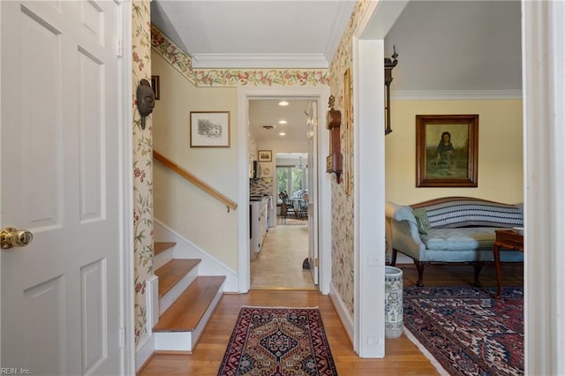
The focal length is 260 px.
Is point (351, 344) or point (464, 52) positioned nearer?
point (351, 344)

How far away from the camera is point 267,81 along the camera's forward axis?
2.74m

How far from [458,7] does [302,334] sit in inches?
106

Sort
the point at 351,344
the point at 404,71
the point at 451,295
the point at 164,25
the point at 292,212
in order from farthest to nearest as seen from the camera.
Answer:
the point at 292,212
the point at 404,71
the point at 451,295
the point at 164,25
the point at 351,344

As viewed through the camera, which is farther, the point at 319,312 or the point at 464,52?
the point at 464,52

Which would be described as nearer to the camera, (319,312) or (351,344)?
(351,344)

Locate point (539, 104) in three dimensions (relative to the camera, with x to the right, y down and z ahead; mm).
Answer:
(477, -155, 488)

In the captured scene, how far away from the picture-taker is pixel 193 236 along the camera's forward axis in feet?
9.05

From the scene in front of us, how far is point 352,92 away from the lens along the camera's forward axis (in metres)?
1.80

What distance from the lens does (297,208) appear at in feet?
32.1

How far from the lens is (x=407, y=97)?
375 cm

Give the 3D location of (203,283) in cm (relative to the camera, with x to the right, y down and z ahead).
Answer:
(-76, 92, 252)

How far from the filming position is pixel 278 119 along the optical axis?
5.41 metres

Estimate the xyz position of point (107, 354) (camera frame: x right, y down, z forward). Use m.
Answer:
(-0.86, 0.81, 1.29)

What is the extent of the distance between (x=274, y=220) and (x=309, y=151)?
432 centimetres

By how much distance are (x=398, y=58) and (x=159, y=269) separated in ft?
10.5

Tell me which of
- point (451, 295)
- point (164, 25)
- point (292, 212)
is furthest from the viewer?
point (292, 212)

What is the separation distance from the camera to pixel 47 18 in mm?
961

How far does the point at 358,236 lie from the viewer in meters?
1.69

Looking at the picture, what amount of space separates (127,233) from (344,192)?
1505 mm

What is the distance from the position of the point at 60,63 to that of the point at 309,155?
9.09ft

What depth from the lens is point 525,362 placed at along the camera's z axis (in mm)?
524

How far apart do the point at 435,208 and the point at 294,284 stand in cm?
219
